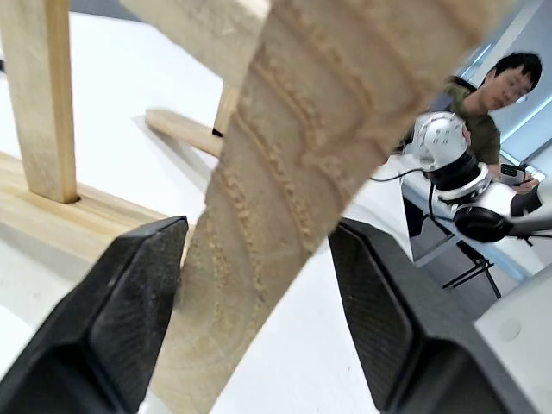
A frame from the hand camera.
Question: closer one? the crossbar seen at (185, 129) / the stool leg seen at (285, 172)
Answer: The stool leg, I think.

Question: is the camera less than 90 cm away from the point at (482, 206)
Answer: Yep

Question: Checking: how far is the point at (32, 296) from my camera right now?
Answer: It's 16.2 cm away.

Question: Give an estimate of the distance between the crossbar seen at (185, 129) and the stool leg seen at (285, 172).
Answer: They're about 31.9 cm apart.

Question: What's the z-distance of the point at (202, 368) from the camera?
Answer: Around 10.0 cm.

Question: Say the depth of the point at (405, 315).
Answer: I'd say 5.6 cm.

